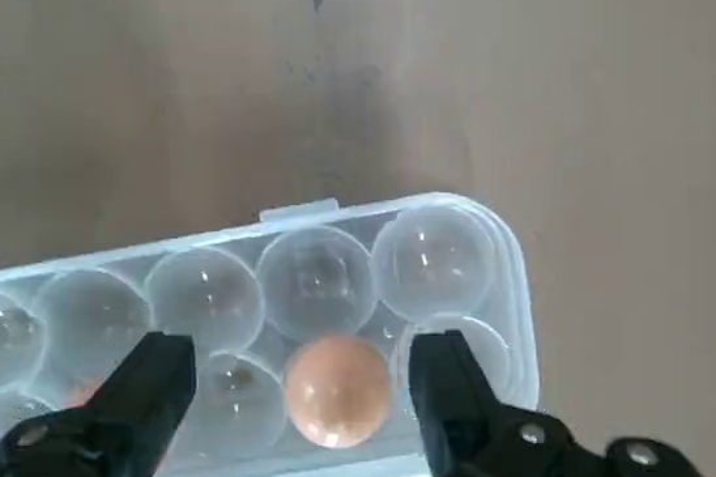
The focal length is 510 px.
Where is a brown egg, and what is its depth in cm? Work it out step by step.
Pixel: (339, 391)
Opposite edges: (339, 335), (339, 447)
Size in the image = 447 - 335 = 112 px
Real size ~ 4.2 cm
Distance from the camera = focal length * real size / size in the image = 510 * 4.2 / 112 = 19.1 cm
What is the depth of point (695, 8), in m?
0.213
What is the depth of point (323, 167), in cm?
22.6
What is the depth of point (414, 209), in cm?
19.7
